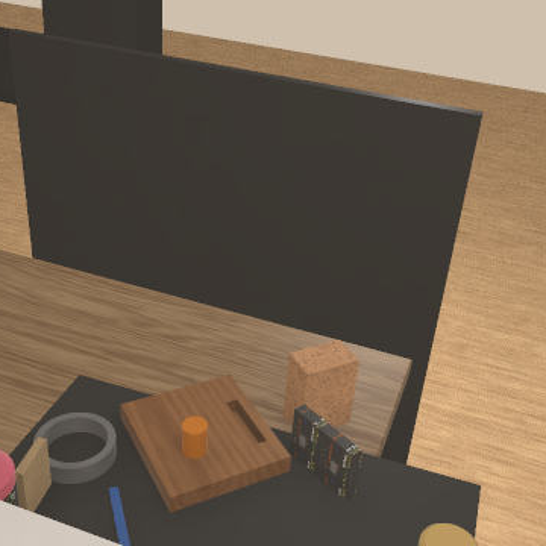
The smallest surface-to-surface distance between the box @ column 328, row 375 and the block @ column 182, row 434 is 4 cm.
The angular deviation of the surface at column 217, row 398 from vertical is 90°.
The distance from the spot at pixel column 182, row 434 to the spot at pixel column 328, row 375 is 19 cm.
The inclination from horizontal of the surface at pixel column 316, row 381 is 89°.
